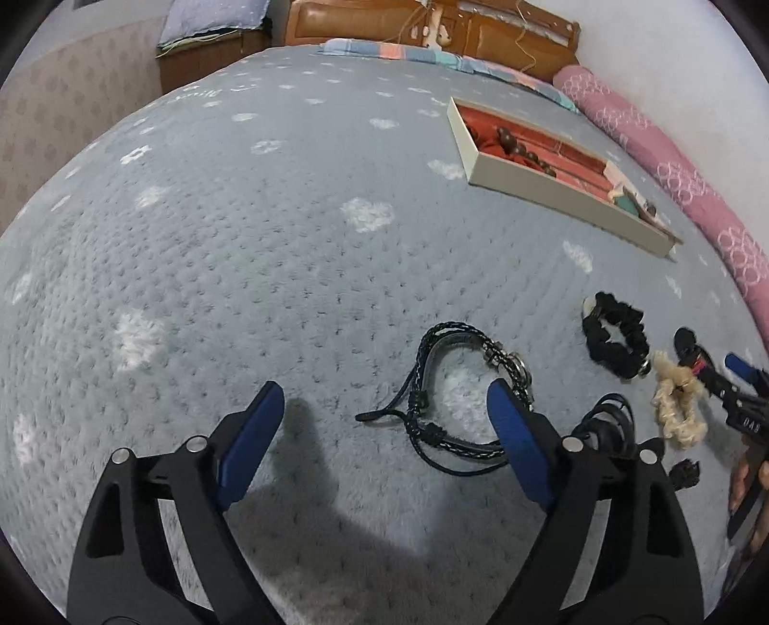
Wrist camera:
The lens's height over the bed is 12.9 cm.
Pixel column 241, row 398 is 0.0 cm above the bed.
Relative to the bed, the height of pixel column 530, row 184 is 2.1 cm.
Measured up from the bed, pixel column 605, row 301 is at 1.5 cm.
